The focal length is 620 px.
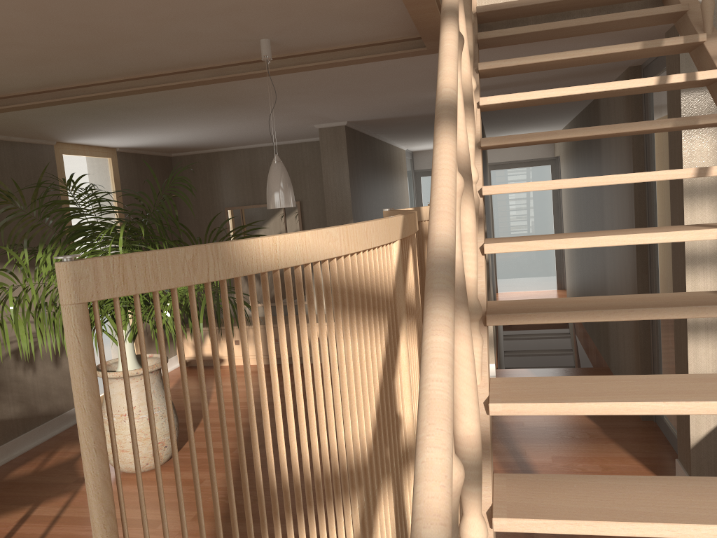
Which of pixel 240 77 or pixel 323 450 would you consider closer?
pixel 323 450

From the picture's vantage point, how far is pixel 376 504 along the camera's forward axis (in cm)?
117

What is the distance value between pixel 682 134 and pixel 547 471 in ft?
6.63

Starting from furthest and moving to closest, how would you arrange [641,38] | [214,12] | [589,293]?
[589,293]
[641,38]
[214,12]

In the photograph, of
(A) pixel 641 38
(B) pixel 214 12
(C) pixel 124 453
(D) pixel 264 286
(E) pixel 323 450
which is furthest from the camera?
(C) pixel 124 453

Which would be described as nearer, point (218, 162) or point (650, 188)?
point (650, 188)

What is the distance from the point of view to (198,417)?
205 inches

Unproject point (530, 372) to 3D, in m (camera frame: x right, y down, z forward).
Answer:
(1.57, 0.94, 5.66)

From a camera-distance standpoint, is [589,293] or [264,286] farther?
[589,293]

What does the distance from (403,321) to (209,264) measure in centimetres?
62

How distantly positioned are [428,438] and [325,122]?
5115 millimetres

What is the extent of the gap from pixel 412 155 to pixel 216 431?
6404 millimetres

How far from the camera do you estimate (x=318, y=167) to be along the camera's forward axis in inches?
269

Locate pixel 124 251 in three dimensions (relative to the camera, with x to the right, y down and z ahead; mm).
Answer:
(-1498, -110, 3984)

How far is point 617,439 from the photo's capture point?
4.04m

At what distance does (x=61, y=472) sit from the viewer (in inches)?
169

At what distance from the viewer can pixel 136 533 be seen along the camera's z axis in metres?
3.36

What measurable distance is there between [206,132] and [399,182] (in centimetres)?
357

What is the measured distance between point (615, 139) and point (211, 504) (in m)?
3.79

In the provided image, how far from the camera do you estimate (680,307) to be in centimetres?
154

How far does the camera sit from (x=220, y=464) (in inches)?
165

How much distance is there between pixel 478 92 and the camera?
8.19 ft

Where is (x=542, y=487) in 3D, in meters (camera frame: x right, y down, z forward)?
(0.41, 0.49, 1.38)
